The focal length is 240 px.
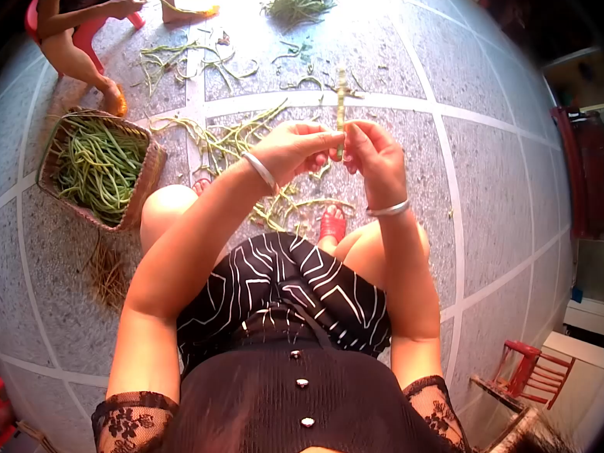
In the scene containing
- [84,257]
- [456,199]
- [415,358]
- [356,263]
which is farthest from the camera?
[456,199]

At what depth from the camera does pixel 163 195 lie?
0.889ft

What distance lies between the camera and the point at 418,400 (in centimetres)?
19.0

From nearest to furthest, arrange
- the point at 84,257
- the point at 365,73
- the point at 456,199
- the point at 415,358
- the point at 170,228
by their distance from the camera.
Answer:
the point at 170,228, the point at 415,358, the point at 84,257, the point at 365,73, the point at 456,199

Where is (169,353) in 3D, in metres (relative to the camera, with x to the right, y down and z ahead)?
(-0.141, 0.135, 0.199)

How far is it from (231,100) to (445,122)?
3.129 feet

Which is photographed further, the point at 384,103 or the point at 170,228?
the point at 384,103

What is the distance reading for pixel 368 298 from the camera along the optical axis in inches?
13.79

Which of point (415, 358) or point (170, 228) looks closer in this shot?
point (170, 228)

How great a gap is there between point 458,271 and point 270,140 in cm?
107.4

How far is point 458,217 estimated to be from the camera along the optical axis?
3.030ft

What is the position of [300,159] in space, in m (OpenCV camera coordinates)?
(-0.002, -0.072, 0.249)

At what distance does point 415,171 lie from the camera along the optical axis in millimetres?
861

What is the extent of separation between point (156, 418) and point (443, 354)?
1278 millimetres

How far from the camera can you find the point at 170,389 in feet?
0.530

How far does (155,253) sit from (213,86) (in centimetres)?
72.5

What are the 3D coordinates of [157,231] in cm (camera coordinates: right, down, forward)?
(-16.6, 0.5, 23.8)

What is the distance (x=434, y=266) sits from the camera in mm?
885

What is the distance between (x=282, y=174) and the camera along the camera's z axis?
9.82 inches

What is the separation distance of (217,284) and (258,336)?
0.101 metres

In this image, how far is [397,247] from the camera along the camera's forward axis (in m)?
0.280

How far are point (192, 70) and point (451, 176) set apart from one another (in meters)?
1.156
